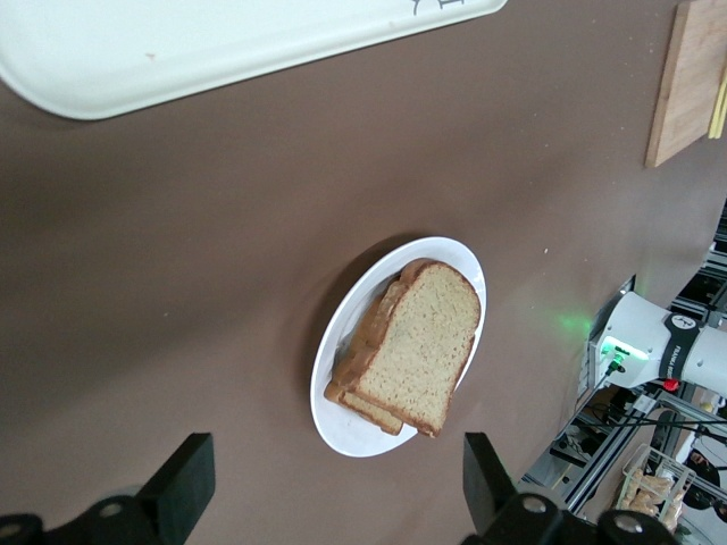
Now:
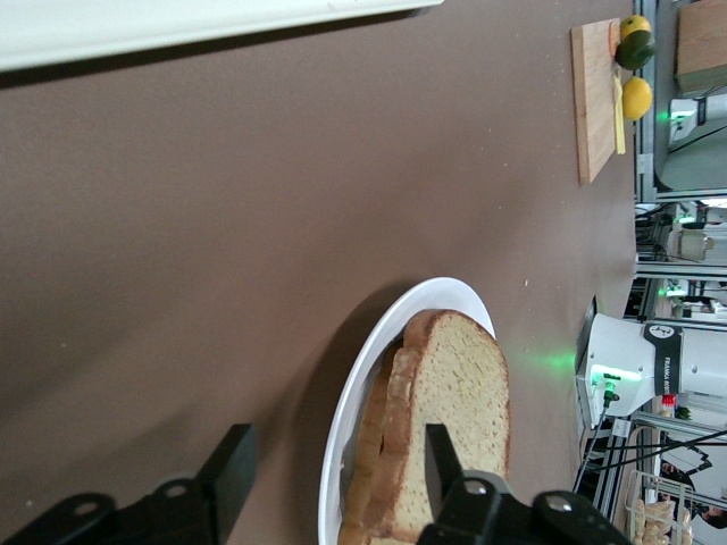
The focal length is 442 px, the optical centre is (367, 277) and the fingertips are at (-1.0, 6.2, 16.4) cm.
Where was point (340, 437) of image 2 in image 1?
[338, 328]
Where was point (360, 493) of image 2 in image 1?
[345, 366]
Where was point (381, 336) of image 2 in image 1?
[381, 269]
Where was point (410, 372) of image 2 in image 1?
[395, 299]
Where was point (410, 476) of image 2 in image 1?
[377, 363]
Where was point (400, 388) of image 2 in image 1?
[386, 307]
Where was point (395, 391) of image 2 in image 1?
[383, 308]
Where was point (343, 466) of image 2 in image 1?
[339, 347]
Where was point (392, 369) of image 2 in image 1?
[386, 294]
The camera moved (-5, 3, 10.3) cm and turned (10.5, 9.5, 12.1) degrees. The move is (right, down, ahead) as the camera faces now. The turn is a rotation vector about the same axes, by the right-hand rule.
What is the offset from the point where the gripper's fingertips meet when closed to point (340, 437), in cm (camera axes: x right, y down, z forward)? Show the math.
Match in image 1: (338, 328)
Lens distortion: small
Corrected for the turn = (338, 328) rotated by (-10.5, -9.5, -12.1) degrees = (282, 428)
Parallax in x = 282 - 340 = -58 px
Pixels from centre = 282 - 367 = -85 px
Depth = (focal length · move right - pixels from centre · move ahead) / parallax = (442 · (-5) - (-85) · 10.3) / (-58) = (-2210 - (-875.5)) / (-58) = -1334.5 / (-58) = 23.0 cm
Right of the camera = (x - centre x) · depth / focal length = (340 - 367) · 23.0 / 442 = -1.4 cm
Down from the camera = (y - centre y) · depth / focal length = (437 - 277) · 23.0 / 442 = 8.3 cm
From the fingertips = (right, down, depth) - fingertips = (-1.4, 8.3, 23.0) - (-1.0, 6.2, 16.4) = (-0.4, 2.1, 6.6) cm
Between the fingers? no
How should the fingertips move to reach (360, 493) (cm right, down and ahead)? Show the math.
Match in image 1: (345, 366)
Lens distortion: small
Corrected for the turn = (345, 366) rotated by (-10.5, -9.5, -12.1) degrees = (297, 468)
Parallax in x = 297 - 360 = -63 px
Pixels from centre = 297 - 367 = -70 px
Depth = (focal length · move right - pixels from centre · move ahead) / parallax = (442 · (-5) - (-70) · 10.3) / (-63) = (-2210 - (-721)) / (-63) = -1489 / (-63) = 23.6 cm
Right of the camera = (x - centre x) · depth / focal length = (360 - 367) · 23.6 / 442 = -0.4 cm
Down from the camera = (y - centre y) · depth / focal length = (493 - 277) · 23.6 / 442 = 11.5 cm
From the fingertips = (right, down, depth) - fingertips = (-0.4, 11.5, 23.6) - (-1.0, 6.2, 16.4) = (0.6, 5.3, 7.2) cm
Between the fingers? no
